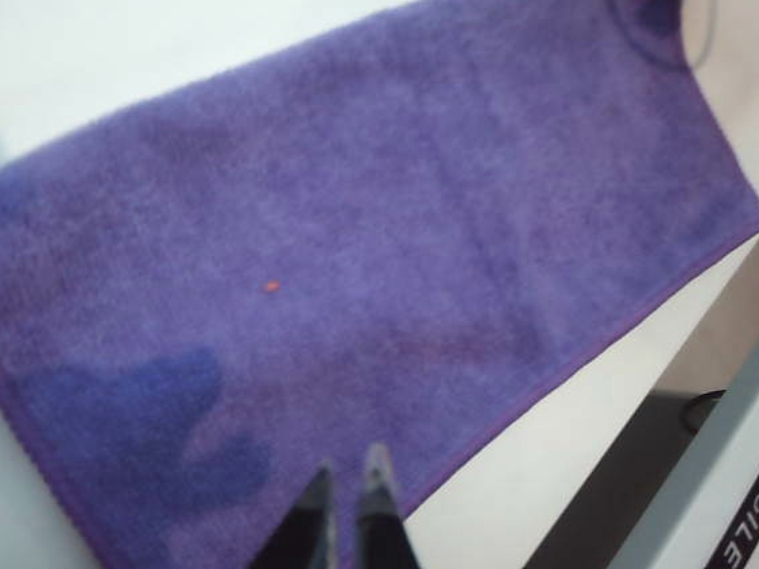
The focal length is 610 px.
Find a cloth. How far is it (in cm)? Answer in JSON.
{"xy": [375, 232], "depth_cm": 20.5}
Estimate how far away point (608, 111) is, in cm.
27.6
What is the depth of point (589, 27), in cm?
27.1
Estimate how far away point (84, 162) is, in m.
0.160
